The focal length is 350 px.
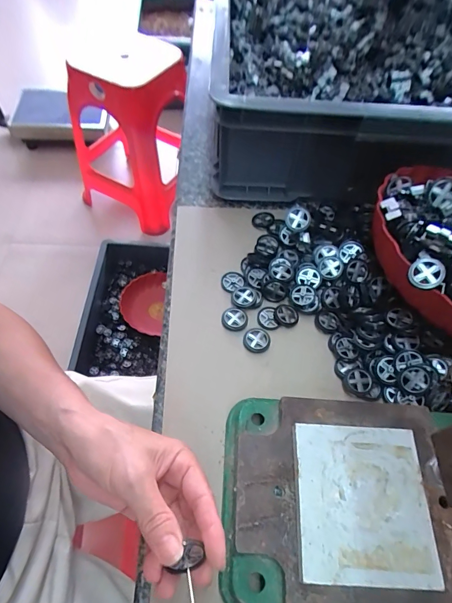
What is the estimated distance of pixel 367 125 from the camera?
397 millimetres

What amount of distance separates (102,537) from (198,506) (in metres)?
0.469

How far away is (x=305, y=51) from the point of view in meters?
0.632

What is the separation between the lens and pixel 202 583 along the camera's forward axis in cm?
20.0

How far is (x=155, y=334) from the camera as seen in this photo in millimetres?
1110

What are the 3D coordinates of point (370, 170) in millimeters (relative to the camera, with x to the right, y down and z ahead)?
(171, -149, 453)

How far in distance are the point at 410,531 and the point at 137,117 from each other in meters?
1.241

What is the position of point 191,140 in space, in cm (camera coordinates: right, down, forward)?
(-5.1, -22.8, 56.0)

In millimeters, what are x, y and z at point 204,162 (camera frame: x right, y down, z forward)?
(-31, -188, 533)

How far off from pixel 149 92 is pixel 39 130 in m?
0.742

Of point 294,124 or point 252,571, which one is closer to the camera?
point 252,571

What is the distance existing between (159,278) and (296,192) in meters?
0.802

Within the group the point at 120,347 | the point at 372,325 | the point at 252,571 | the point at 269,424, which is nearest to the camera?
the point at 252,571

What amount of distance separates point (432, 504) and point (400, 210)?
0.822 ft

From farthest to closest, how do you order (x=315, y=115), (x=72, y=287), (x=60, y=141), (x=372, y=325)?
(x=60, y=141)
(x=72, y=287)
(x=315, y=115)
(x=372, y=325)

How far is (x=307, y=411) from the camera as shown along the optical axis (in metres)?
0.286

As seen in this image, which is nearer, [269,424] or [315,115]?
[269,424]

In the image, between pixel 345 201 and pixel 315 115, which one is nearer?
pixel 315 115

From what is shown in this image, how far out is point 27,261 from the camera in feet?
4.277

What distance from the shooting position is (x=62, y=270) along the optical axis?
130.5 cm

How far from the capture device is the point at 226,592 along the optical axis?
227 millimetres

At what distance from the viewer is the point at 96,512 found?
43.2cm

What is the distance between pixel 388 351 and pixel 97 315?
980 millimetres
